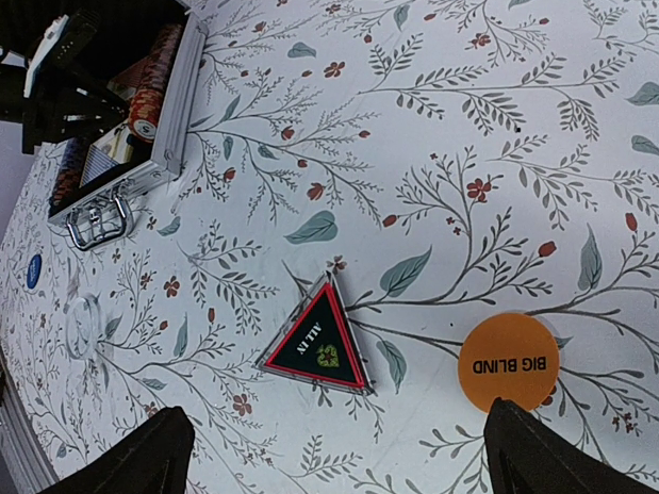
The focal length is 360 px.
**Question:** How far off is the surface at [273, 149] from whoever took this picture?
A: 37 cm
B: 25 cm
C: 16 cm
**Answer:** B

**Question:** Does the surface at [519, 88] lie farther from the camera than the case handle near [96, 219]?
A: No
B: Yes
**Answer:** A

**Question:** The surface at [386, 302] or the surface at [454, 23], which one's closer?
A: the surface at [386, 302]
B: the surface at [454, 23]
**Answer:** A

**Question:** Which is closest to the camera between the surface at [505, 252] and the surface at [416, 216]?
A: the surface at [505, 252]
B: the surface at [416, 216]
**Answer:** A

